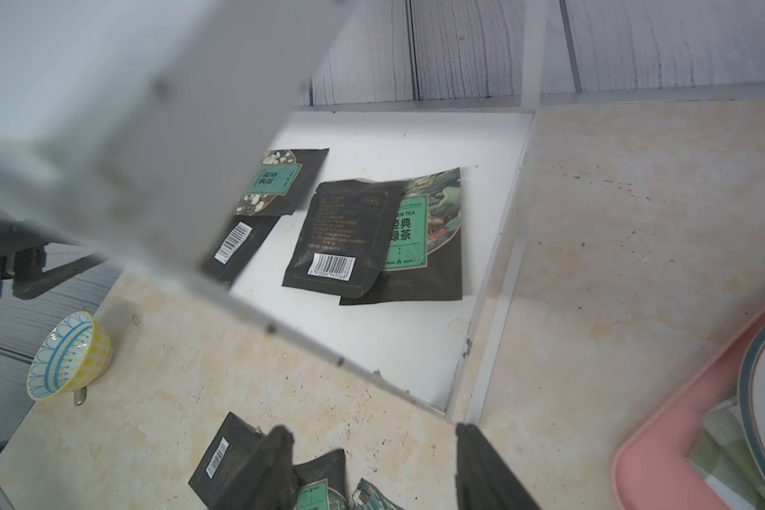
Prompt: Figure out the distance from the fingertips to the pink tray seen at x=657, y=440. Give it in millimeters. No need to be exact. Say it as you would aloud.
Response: two hundred seventy-four millimetres

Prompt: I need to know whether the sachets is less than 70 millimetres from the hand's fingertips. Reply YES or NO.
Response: NO

